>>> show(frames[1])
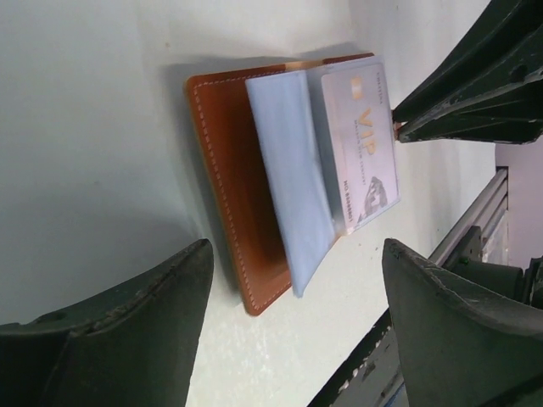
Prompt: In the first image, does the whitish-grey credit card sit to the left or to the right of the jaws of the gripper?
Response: Right

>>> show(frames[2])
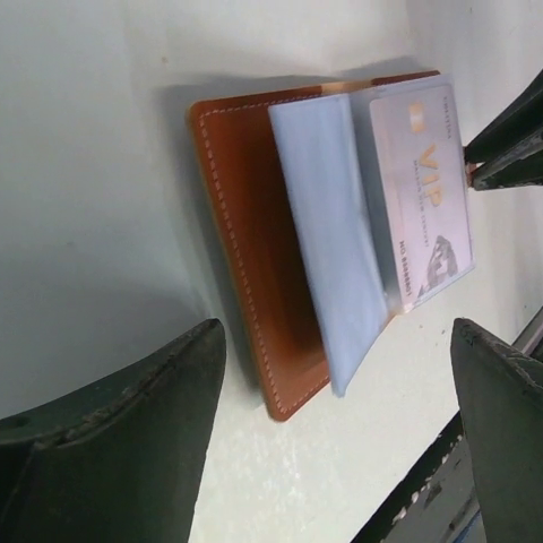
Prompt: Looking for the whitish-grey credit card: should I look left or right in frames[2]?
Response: Right

